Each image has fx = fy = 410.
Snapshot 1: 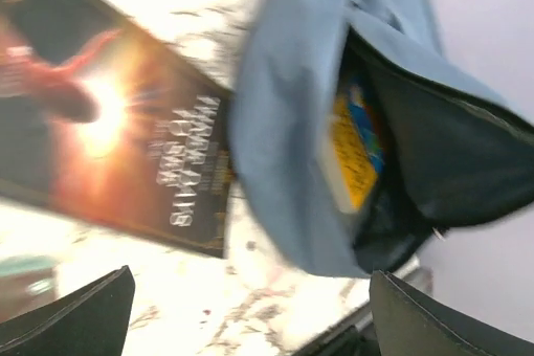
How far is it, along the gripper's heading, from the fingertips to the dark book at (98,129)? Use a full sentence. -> The remaining forward travel before the fingers are even with the dark book at (98,129) is 14.0 centimeters.
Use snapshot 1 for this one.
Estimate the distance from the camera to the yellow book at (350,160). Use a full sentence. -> The yellow book at (350,160) lies at roughly 46.0 centimeters from the camera.
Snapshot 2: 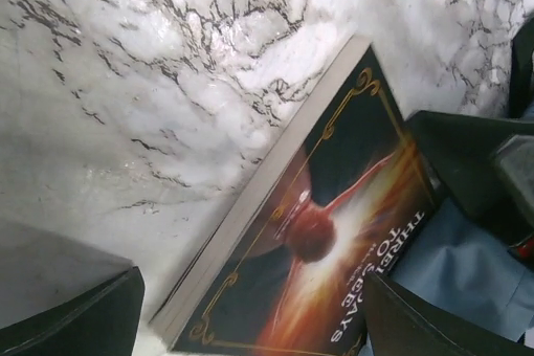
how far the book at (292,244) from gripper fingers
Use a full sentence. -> Measured from the fingertips, the book at (292,244) is 5.0 centimeters away.
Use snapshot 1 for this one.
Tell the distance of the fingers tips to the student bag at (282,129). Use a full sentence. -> Measured from the fingertips, the student bag at (282,129) is 21.9 centimeters away.
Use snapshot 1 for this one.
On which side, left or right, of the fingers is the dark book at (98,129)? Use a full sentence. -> For alignment with the dark book at (98,129), the direction of travel is left.
